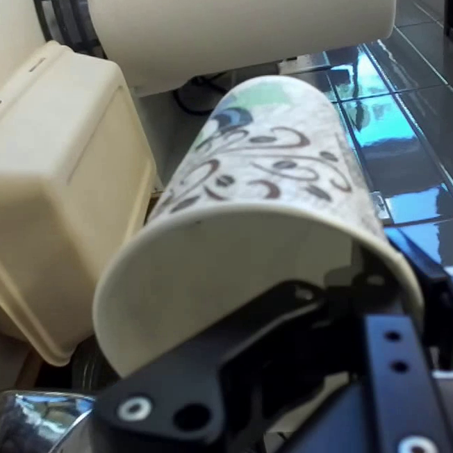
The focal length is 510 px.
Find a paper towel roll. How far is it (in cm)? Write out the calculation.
Pixel: (196, 12)
Endpoints: (93, 23), (392, 23)
Size in the image = 392 - 93 = 299 px
Physical size ~ 28.0 cm
Distance from the camera = focal length * physical size / size in the image = 510 * 28.0 / 299 = 47.8 cm
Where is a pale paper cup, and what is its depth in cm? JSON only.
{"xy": [285, 193], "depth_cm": 12.2}
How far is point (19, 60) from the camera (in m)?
0.403
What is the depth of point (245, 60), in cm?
50.5
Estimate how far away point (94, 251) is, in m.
0.314
